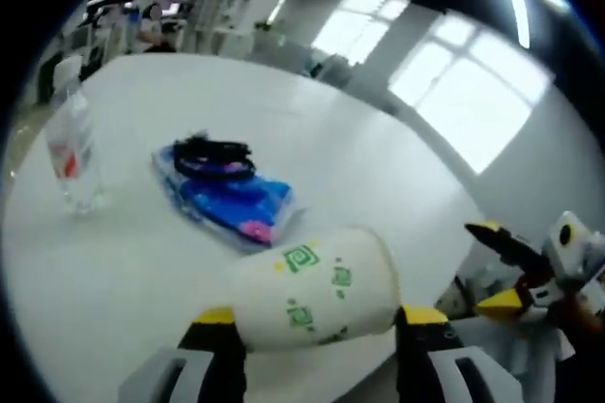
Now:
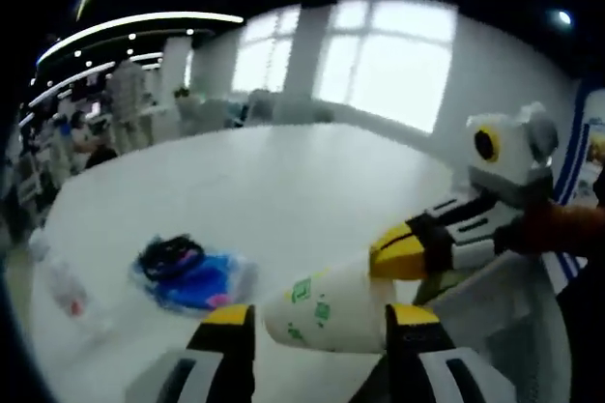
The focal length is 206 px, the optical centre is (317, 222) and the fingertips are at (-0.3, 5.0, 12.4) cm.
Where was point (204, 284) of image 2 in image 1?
[244, 205]
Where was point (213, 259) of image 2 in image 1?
[265, 182]
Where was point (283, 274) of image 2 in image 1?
[328, 226]
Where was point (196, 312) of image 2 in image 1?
[221, 231]
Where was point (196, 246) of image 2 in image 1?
[248, 162]
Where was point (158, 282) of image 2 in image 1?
[188, 178]
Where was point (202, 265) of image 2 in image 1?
[250, 183]
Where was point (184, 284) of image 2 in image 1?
[219, 194]
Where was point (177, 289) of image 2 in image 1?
[207, 196]
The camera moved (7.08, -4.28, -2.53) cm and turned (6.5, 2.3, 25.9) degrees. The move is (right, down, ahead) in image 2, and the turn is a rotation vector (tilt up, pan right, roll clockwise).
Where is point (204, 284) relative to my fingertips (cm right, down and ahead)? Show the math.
In image 1: (244, 205)
Lens distortion: too large to triangulate
Depth by eye ≈ 24.7 cm
Right of the camera ≈ -15.8 cm
Down from the camera ≈ 8.7 cm
From the fingertips = (right, down, depth) − fingertips = (-15.8, 8.7, 24.7) − (-0.3, 5.0, 12.4) = (-15.5, 3.7, 12.3) cm
Between the fingers? no
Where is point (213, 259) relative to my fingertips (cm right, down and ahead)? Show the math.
In image 1: (265, 182)
Lens distortion: too large to triangulate
Depth by eye ≈ 26.7 cm
Right of the camera ≈ -15.0 cm
Down from the camera ≈ 5.4 cm
From the fingertips = (right, down, depth) − fingertips = (-15.0, 5.4, 26.7) − (-0.3, 5.0, 12.4) = (-14.7, 0.4, 14.3) cm
Between the fingers? no
